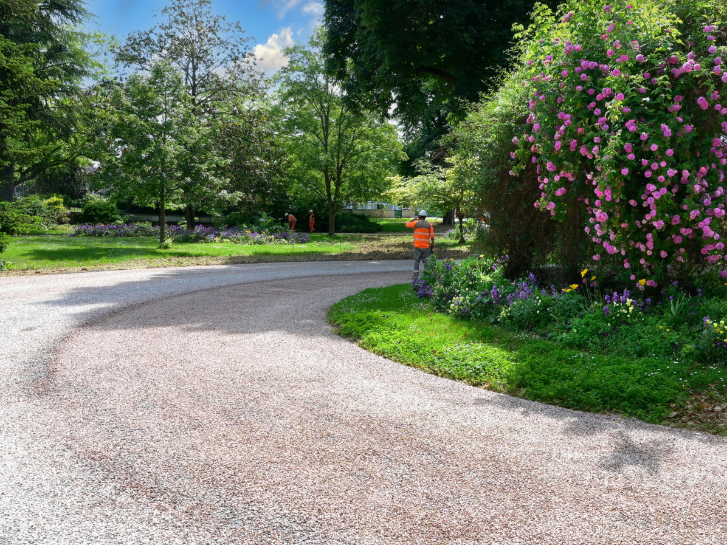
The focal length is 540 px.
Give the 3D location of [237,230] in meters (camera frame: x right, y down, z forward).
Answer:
(-5.78, -1.92, 24.98)

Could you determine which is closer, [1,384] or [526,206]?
[1,384]

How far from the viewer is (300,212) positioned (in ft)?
108

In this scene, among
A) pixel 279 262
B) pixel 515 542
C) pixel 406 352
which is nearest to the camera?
pixel 515 542

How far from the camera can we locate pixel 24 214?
13.1 m

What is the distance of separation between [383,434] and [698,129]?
17.4 ft

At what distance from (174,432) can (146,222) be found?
97.0 feet

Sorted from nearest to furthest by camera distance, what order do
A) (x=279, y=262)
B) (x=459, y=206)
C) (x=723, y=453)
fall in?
(x=723, y=453)
(x=279, y=262)
(x=459, y=206)

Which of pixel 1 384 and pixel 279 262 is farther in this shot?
pixel 279 262

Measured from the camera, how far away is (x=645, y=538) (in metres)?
2.74

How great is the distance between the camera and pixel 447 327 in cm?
709

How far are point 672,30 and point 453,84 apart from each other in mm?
13377

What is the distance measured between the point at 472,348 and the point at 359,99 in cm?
1546

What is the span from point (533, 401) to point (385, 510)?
233 centimetres

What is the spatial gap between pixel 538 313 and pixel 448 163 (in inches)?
689

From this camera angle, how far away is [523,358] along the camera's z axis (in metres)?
5.68

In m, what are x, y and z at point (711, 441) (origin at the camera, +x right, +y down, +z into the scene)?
(2.54, 1.23, 3.94)

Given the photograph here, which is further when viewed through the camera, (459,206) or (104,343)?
(459,206)

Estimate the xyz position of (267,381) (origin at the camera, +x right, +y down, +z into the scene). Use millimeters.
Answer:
(-926, 1047, 5230)

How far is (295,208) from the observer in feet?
102

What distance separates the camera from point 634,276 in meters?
6.55

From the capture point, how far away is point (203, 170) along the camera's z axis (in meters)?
18.8

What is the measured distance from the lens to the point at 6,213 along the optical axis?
12649mm
